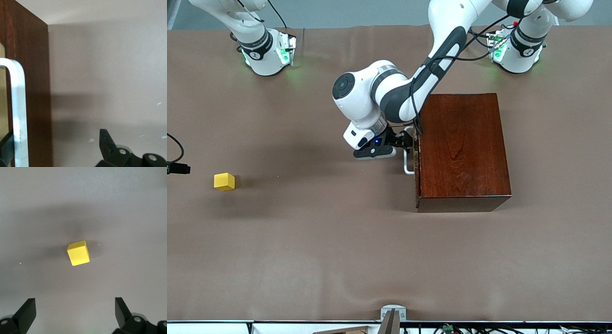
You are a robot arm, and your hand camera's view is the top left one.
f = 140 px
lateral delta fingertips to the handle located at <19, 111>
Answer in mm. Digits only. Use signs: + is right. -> -35
